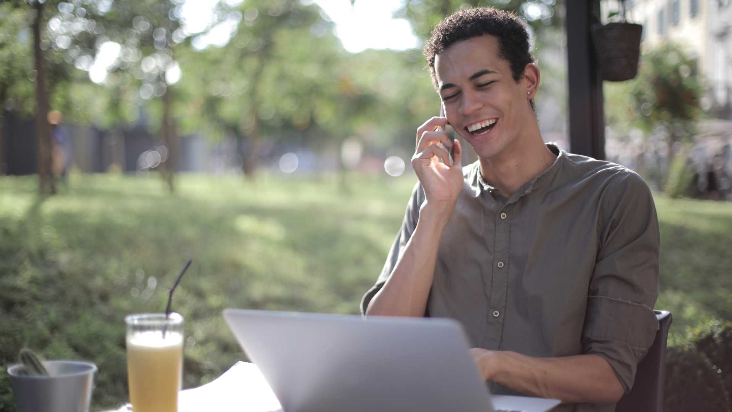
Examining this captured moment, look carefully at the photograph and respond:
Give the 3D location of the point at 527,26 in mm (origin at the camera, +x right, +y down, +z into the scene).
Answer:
(483, -534, 1996)

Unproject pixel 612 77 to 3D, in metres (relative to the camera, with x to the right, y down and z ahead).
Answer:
(0.98, -0.51, 2.67)

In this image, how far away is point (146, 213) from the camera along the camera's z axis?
6.24 metres

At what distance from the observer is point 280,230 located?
7406 millimetres

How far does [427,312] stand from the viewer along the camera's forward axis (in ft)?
6.05

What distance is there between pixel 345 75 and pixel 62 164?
678 cm

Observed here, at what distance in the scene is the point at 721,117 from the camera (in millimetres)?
3740

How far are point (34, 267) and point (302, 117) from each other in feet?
26.8

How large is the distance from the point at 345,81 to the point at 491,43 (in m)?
9.80

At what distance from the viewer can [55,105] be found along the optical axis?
422 cm

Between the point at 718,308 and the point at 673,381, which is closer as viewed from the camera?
the point at 673,381

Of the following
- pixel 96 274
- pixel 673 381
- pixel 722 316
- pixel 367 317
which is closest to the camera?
pixel 367 317

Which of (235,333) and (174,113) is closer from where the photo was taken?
(235,333)

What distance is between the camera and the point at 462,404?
3.15 feet

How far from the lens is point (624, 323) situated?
1.51 meters

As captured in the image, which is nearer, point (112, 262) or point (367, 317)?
point (367, 317)

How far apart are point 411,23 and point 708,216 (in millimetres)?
2354

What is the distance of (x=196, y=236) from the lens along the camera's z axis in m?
6.07

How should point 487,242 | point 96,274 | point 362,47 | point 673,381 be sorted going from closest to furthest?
point 487,242 < point 673,381 < point 96,274 < point 362,47

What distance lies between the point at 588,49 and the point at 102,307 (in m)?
3.17

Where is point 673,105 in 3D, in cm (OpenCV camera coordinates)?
(188, -61, 409)

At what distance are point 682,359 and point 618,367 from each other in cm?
157

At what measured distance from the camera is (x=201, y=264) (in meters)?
5.47
